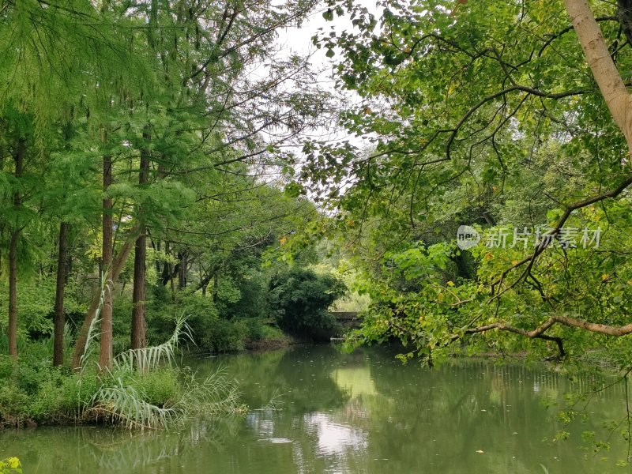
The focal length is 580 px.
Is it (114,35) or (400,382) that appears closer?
(114,35)

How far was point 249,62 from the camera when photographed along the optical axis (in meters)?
8.69

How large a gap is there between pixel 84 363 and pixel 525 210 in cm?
918

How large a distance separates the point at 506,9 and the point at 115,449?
6.25m

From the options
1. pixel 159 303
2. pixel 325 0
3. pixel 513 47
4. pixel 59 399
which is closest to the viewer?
pixel 325 0

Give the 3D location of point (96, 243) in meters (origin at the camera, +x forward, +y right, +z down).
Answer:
(14.95, -5.64, 0.17)

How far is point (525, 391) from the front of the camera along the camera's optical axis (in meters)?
11.3

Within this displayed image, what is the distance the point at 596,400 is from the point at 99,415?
7.82 m

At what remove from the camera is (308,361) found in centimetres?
1809

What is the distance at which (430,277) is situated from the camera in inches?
155

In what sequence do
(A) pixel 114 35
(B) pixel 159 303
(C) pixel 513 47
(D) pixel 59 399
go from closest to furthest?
(A) pixel 114 35
(C) pixel 513 47
(D) pixel 59 399
(B) pixel 159 303

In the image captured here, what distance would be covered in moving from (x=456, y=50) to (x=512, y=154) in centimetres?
79

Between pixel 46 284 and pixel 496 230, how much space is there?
1119 cm

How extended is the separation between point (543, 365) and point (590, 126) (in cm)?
1305

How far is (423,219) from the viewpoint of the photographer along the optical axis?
3.28 metres

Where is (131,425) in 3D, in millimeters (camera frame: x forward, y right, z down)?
(7402, -2350, 2401)

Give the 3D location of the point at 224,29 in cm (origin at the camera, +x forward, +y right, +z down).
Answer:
(870, -137, -311)

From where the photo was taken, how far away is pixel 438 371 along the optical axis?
14.6m

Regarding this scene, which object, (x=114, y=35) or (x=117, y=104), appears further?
(x=117, y=104)

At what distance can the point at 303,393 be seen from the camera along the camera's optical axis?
11812mm

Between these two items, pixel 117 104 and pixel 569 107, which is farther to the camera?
pixel 569 107

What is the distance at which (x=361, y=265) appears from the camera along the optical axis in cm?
358

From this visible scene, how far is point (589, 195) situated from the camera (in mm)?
3252
